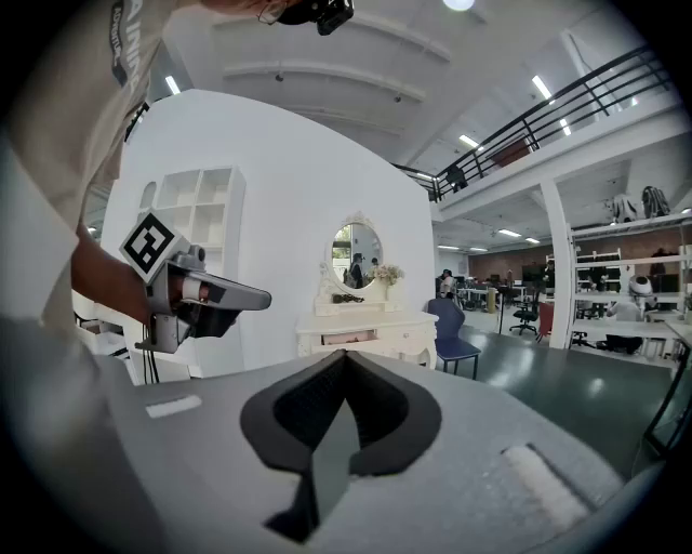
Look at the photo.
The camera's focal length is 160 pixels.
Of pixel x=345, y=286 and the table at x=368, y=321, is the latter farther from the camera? nope
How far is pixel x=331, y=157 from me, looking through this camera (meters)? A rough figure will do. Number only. 1.32
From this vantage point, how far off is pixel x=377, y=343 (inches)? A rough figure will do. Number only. 37
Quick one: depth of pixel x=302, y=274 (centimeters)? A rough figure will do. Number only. 129
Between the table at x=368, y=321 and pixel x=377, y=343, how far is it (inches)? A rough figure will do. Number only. 6
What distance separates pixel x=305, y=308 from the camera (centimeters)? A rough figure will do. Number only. 129
